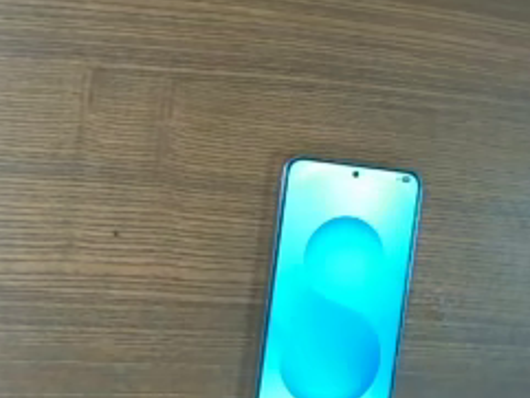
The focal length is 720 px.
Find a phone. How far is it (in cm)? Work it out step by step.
Pixel: (350, 203)
Opposite edges: (268, 305), (401, 322)
Size in pixels = √((401 − 268)² + (322 − 305)²) = 134 px
Physical size ≈ 6.8 cm
Distance = focal length × physical size / size in pixels = 720 × 6.8 / 134 = 36.5 cm
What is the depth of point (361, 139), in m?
0.353
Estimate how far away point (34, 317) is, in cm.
32.1
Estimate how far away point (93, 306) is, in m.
0.327
